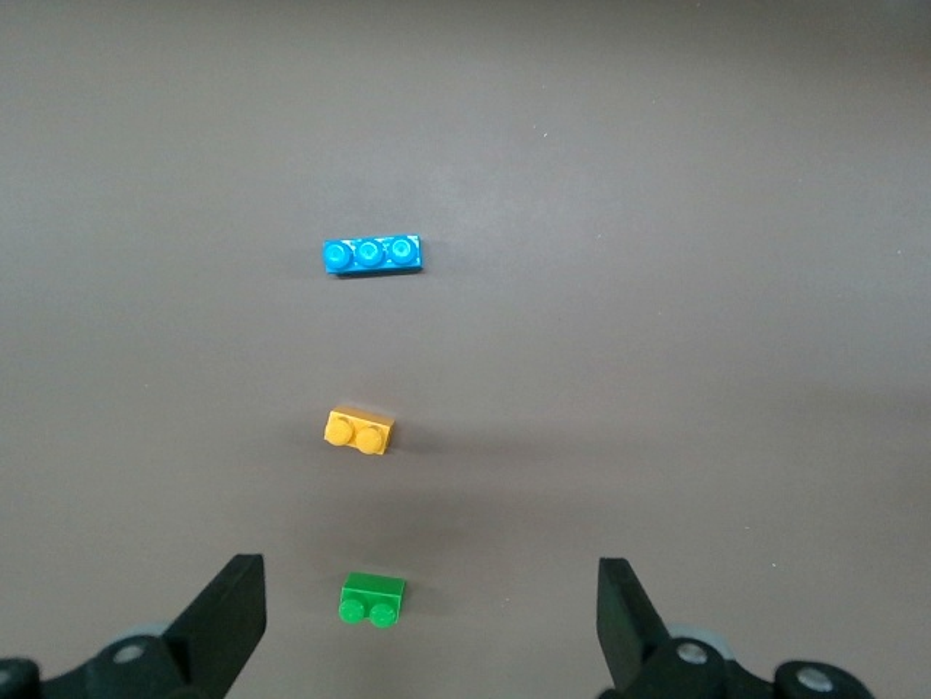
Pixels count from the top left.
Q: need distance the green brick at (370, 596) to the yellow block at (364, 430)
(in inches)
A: 7.0in
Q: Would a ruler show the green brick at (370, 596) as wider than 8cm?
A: no
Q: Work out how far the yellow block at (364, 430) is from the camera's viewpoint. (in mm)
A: 561mm
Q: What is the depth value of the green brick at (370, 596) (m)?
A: 0.586m
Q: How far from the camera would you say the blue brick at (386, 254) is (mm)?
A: 549mm
